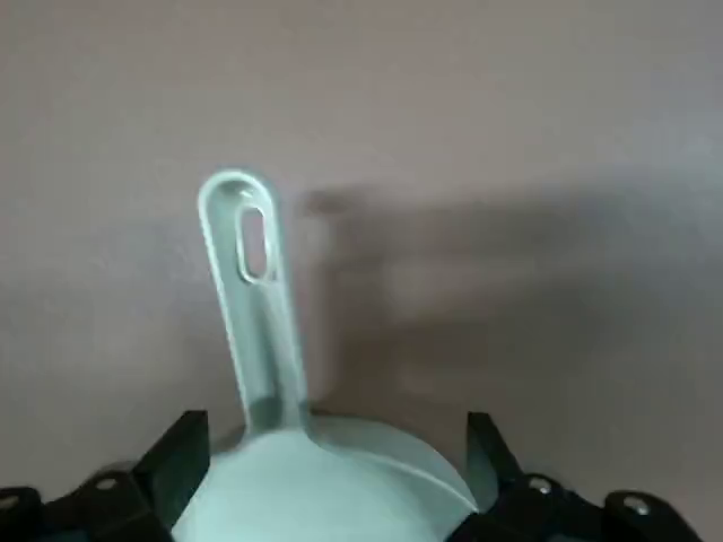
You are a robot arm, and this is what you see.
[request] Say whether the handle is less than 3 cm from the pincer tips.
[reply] no
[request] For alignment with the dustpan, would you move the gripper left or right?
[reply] left
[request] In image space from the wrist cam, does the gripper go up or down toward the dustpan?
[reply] down
